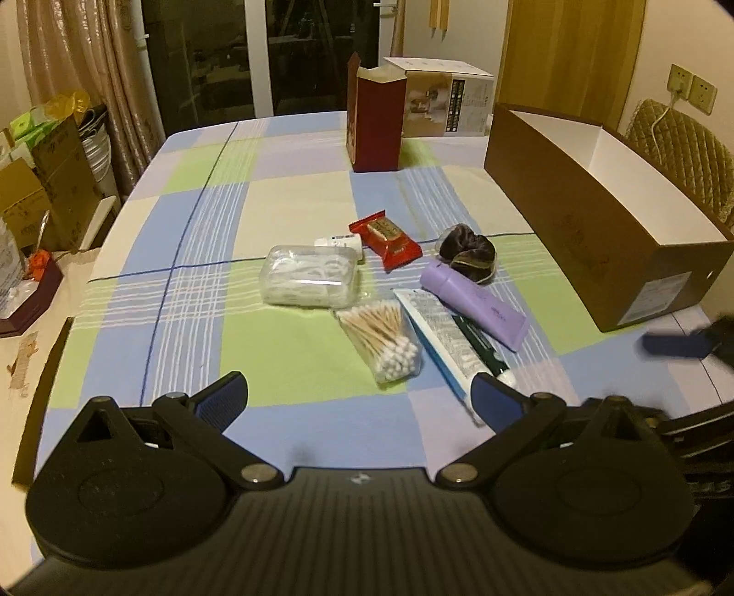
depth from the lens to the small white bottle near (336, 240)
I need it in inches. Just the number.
13.3
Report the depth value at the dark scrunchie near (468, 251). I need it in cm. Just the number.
31.8
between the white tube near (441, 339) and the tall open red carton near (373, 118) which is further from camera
tall open red carton
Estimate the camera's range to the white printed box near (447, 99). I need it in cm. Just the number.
53.1
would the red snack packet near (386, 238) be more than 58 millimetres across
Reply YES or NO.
NO.
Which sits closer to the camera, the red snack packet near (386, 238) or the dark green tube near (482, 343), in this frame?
dark green tube
